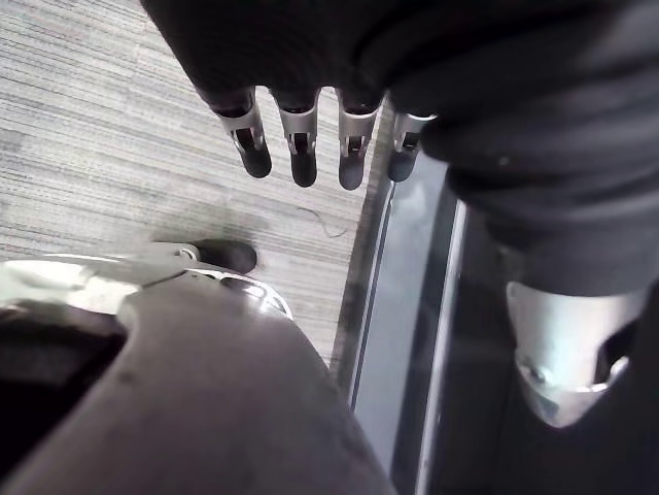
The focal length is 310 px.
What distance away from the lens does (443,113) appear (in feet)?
0.210

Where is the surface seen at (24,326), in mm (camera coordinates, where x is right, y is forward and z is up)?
(-122, 121, -27)

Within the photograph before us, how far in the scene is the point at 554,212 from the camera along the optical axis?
0.205 ft

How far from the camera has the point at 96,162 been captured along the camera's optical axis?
514 mm

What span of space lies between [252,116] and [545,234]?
4.29 inches

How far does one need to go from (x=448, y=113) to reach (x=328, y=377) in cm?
9.6

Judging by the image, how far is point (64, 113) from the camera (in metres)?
0.498

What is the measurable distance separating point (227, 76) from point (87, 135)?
59.2cm

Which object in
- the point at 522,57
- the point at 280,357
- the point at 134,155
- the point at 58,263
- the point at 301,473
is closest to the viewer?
the point at 522,57

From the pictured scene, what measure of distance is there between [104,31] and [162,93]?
12.4cm

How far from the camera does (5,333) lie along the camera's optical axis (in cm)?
11.5

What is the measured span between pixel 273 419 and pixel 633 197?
9.1cm

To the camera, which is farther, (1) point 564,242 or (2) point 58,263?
(2) point 58,263

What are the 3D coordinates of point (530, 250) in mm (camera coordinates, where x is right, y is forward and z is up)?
(43, 71, 1)

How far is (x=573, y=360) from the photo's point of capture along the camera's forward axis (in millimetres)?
84

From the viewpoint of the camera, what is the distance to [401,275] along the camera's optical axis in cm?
54.2

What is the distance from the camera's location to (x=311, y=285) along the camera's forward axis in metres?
0.629

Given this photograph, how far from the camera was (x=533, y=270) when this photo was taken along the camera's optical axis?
7.5cm

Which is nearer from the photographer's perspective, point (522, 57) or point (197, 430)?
point (522, 57)

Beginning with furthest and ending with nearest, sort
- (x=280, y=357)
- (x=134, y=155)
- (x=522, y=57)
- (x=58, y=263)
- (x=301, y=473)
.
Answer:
(x=134, y=155) > (x=58, y=263) > (x=280, y=357) > (x=301, y=473) > (x=522, y=57)

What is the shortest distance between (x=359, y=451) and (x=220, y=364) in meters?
0.048

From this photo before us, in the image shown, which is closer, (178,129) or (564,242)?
(564,242)

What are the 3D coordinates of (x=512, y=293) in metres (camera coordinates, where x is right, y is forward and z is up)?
(0.048, 0.088, -0.010)
